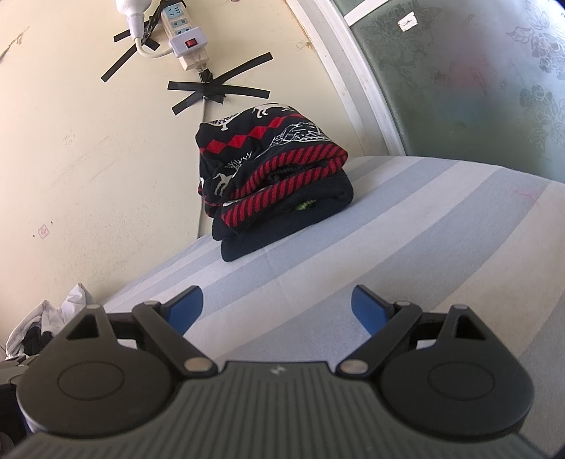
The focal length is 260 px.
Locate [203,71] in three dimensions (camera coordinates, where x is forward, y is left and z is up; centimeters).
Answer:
(31.8, 11.9, 24.9)

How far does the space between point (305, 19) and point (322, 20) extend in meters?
0.039

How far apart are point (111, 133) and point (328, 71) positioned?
42.5cm

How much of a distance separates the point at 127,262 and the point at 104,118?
274mm

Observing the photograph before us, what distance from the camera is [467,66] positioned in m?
0.260

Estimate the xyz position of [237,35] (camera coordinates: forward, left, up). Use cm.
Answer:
(36.6, 8.3, 37.2)

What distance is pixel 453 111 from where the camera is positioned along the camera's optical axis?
34.1cm

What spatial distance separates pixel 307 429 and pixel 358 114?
21.45 inches

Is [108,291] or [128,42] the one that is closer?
[128,42]

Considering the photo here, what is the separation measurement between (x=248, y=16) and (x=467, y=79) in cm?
40.1

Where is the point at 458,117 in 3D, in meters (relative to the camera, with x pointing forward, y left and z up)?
(0.341, -0.301, 0.210)

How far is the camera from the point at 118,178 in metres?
0.390

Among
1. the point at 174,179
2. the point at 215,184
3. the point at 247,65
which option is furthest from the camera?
the point at 174,179

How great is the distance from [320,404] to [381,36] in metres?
0.547

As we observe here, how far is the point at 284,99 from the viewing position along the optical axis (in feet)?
1.417

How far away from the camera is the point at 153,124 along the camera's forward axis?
1.253 feet

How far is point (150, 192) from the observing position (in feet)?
1.365

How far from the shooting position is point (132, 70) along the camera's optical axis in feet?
1.101

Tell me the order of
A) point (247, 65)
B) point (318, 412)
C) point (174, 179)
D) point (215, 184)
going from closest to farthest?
point (318, 412) < point (215, 184) < point (247, 65) < point (174, 179)

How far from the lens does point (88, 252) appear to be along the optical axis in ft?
1.336

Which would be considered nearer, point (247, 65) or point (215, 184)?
point (215, 184)

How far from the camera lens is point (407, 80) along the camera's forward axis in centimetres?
38.3
